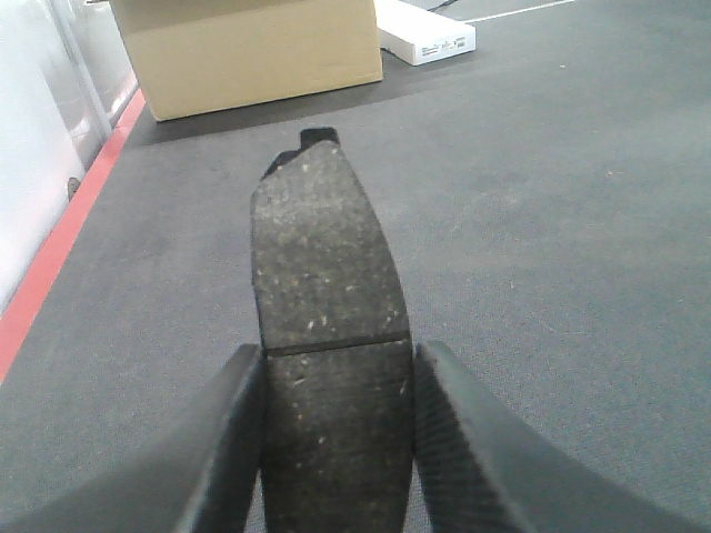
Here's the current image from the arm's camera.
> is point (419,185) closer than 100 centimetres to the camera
Yes
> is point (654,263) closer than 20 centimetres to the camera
No
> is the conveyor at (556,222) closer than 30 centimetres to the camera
No
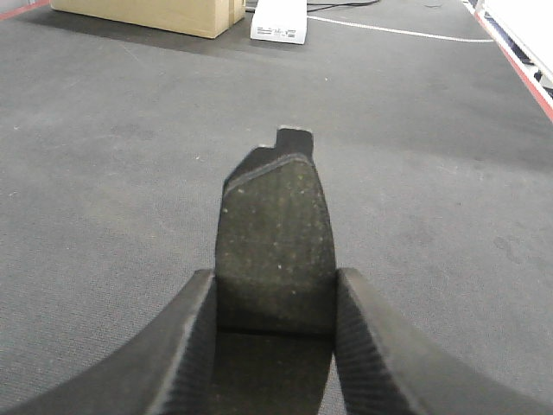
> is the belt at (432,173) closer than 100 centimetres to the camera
Yes
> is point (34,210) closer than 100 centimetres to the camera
Yes
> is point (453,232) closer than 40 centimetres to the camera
No
